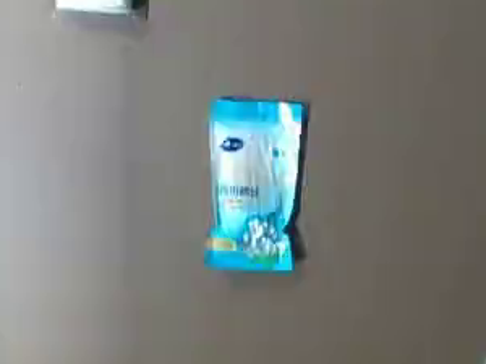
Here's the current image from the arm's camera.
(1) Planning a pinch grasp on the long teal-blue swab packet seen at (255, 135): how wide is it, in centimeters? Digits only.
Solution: 8.8
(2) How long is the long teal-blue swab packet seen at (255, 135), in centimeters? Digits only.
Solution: 17.2
